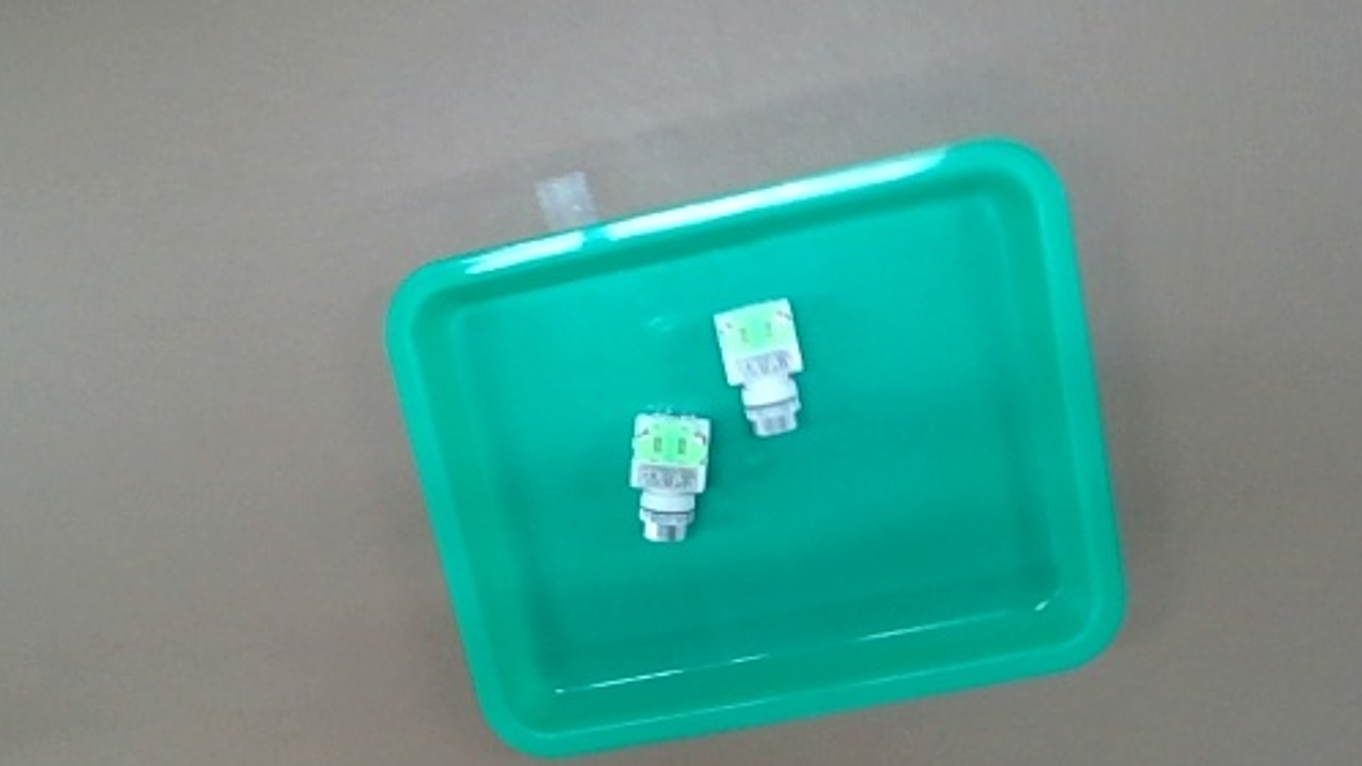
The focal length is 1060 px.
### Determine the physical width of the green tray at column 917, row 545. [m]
It measures about 0.327 m.

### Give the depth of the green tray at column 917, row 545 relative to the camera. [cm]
55.0 cm.

